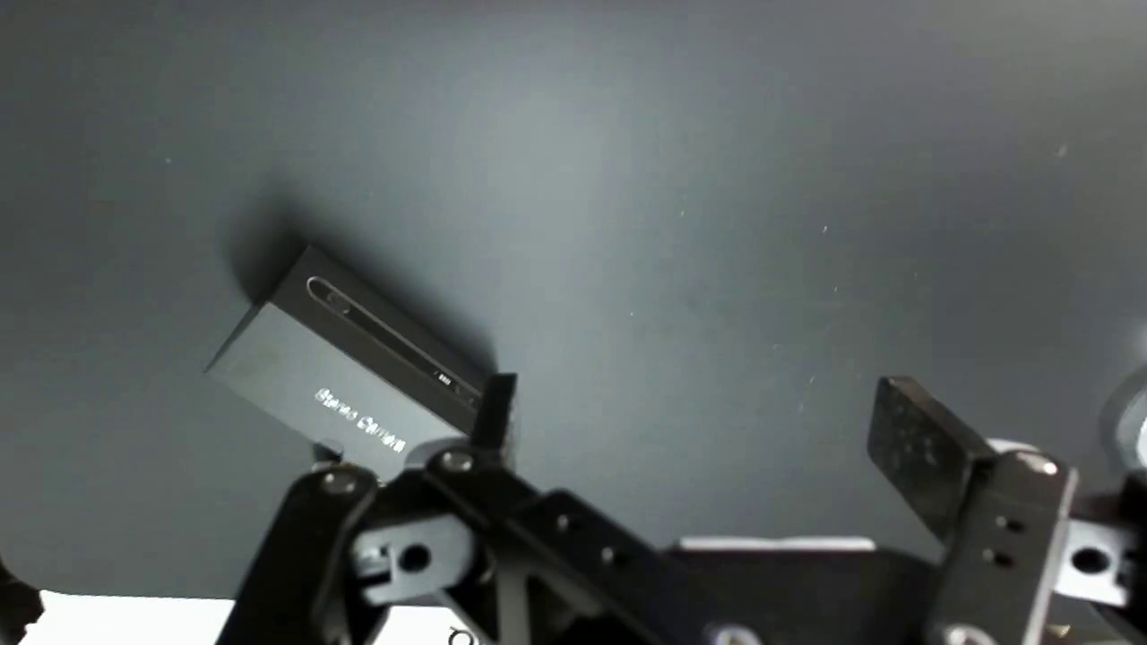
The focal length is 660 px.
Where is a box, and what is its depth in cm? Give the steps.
Position in the image: (331, 381)
Edges: (309, 438), (401, 311)
Size in pixels = sqrt((401 - 309)^2 + (438 - 311)^2) = 157 px
Physical size ≈ 11.8 cm
Depth = focal length * physical size / size in pixels = 660 * 11.8 / 157 = 49.6 cm
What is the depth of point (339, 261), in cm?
51.7
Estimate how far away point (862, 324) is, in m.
0.596
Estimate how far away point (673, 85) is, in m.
0.475
